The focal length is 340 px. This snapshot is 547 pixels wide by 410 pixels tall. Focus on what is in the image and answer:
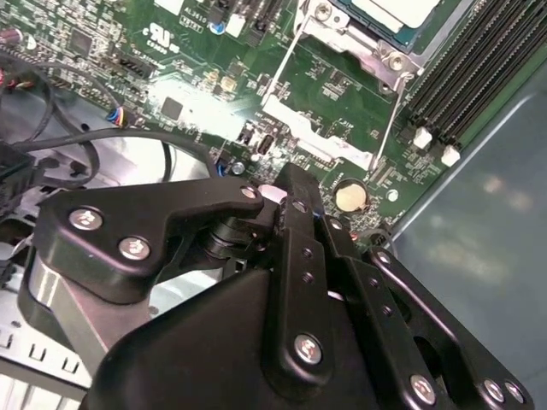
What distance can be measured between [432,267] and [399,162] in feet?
0.217

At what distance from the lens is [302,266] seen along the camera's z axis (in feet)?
0.293

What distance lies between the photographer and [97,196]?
0.260 ft

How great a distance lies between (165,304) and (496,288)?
0.161 m

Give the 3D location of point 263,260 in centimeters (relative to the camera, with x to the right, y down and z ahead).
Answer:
(-0.3, 1.8, 10.6)

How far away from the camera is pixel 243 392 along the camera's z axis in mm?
59

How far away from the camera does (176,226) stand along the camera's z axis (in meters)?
0.090

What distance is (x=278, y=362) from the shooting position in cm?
6.1

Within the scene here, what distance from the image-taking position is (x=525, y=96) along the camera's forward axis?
0.181 m

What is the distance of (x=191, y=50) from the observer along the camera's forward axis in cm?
18.7

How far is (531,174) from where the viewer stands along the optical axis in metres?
0.157

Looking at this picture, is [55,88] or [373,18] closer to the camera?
[373,18]

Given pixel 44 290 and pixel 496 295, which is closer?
pixel 44 290

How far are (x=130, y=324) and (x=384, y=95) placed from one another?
0.176 m

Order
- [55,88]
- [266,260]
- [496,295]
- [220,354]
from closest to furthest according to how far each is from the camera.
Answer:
[220,354] → [266,260] → [496,295] → [55,88]

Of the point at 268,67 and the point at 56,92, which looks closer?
the point at 268,67

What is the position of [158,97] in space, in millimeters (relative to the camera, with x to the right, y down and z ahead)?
(-67, -62, 200)

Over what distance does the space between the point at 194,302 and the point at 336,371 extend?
3.4 cm

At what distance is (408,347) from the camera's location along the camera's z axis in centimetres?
7.9

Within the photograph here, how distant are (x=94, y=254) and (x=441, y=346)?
0.096m

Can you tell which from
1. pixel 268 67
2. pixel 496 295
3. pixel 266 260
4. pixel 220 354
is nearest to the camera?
pixel 220 354

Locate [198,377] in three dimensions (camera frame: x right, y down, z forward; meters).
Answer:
(-0.013, 0.030, 0.057)

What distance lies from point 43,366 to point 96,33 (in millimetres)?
192
